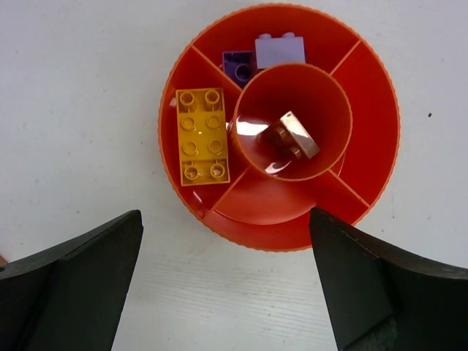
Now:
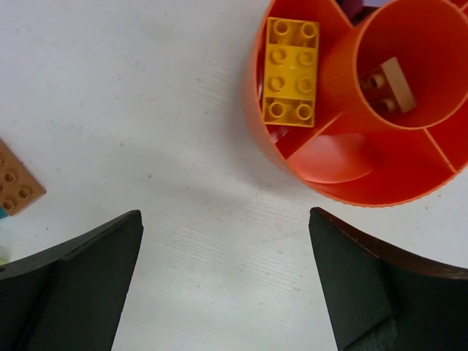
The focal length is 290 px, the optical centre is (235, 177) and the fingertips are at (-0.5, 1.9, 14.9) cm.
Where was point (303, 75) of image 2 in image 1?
[212, 137]
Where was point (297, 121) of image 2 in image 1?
[212, 180]
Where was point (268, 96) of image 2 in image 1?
[183, 160]
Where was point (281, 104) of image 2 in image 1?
[196, 167]
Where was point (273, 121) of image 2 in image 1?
[190, 182]
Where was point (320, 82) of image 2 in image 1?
[230, 141]
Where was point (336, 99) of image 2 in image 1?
[243, 155]
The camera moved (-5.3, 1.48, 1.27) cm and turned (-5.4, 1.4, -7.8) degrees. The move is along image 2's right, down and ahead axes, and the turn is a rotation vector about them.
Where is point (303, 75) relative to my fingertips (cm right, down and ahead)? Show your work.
In image 1: (212, 137)
Lens distortion: small
With the camera's turn undone = (212, 137) rotated by (5.4, -1.4, 7.8) degrees = (212, 105)
Shift in x = 212 - 303 = -91 px
Pixels from centre = 212 - 235 = -23 px
Depth = (focal length × move right - pixels from centre × move ahead) / shift = (290 × (-5.3) - (-23) × 1.27) / (-91) = (-1537 - (-29.21)) / (-91) = -1507.79 / (-91) = 16.6 cm
Right of the camera = (x - centre x) × depth / focal length = (303 - 235) × 16.6 / 290 = 3.9 cm
Down from the camera = (y - centre y) × depth / focal length = (75 - 177) × 16.6 / 290 = -5.8 cm
Offset = (right, down, depth) - fingertips = (3.9, -5.8, 16.6) - (-0.5, 1.9, 14.9) = (4.4, -7.7, 1.7) cm
Would the fingertips close on that exact spot? no
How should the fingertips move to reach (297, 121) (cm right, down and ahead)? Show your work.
In image 1: (212, 180)
Lens distortion: small
With the camera's turn undone = (212, 180) rotated by (5.4, -1.4, 7.8) degrees = (206, 149)
Shift in x = 206 - 297 = -91 px
Pixels from centre = 206 - 235 = -29 px
Depth = (focal length × move right - pixels from centre × move ahead) / shift = (290 × (-5.3) - (-29) × 1.27) / (-91) = (-1537 - (-36.83)) / (-91) = -1500.17 / (-91) = 16.5 cm
Right of the camera = (x - centre x) × depth / focal length = (297 - 235) × 16.5 / 290 = 3.5 cm
Down from the camera = (y - centre y) × depth / focal length = (121 - 177) × 16.5 / 290 = -3.2 cm
Offset = (right, down, depth) - fingertips = (3.5, -3.2, 16.5) - (-0.5, 1.9, 14.9) = (4.0, -5.1, 1.6) cm
Would the fingertips close on that exact spot? no
